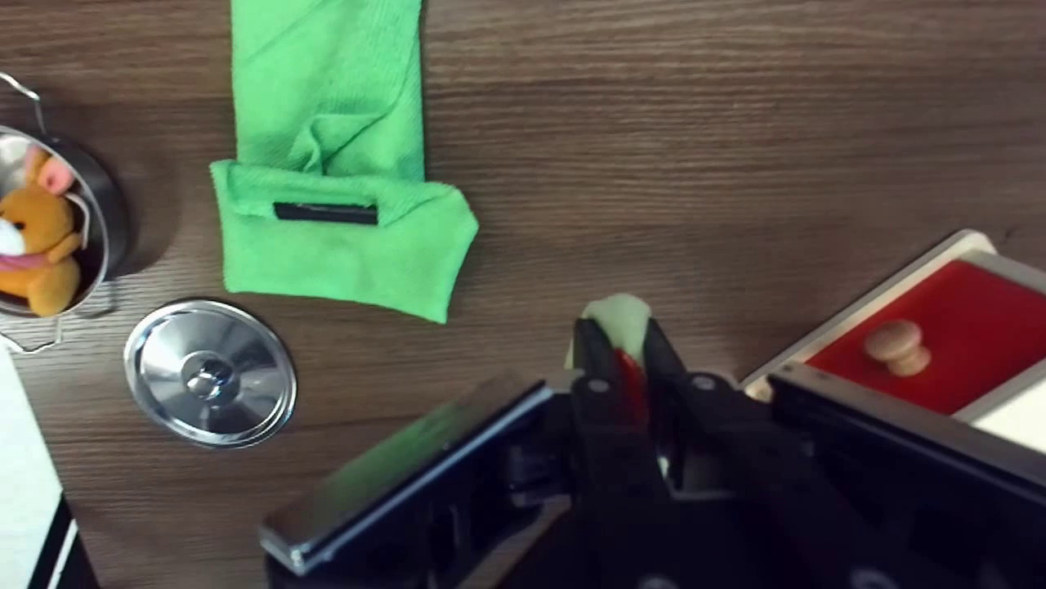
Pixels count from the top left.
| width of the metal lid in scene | 9.9 centimetres |
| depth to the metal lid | 34.9 centimetres |
